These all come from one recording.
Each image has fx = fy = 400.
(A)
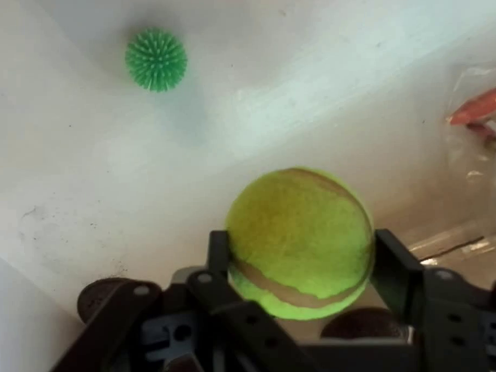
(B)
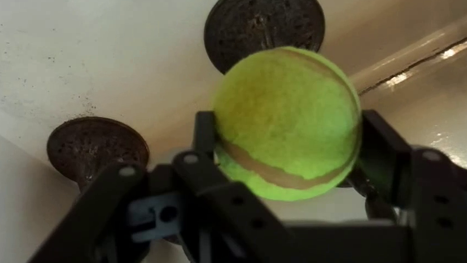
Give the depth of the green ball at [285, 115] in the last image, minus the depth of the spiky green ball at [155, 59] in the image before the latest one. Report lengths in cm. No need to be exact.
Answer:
-10 cm
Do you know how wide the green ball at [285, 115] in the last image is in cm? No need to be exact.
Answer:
5 cm
